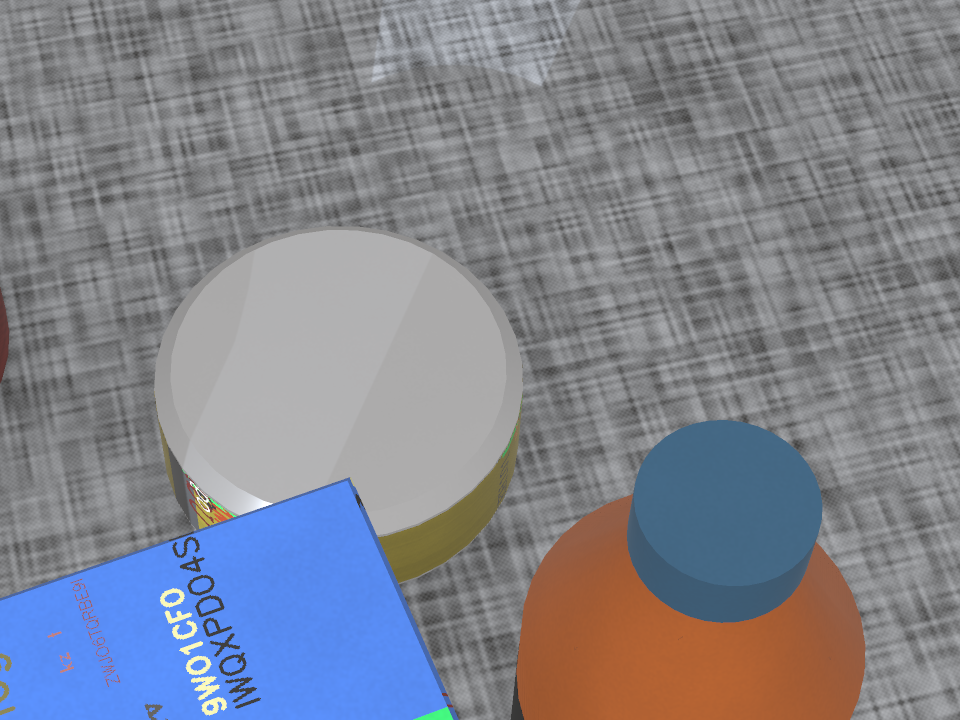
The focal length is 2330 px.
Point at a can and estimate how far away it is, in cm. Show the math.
Location: (344, 388)
Edge pixels: (160, 345), (518, 440)
Apparent span = √((518 - 160)² + (440 - 345)²) = 370 px
Real span ≈ 8.6 cm
Depth = focal length × real span / apparent span = 2330 × 8.6 / 370 = 54.2 cm
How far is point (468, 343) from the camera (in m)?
0.540
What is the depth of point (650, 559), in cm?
36.8
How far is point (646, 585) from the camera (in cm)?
37.6
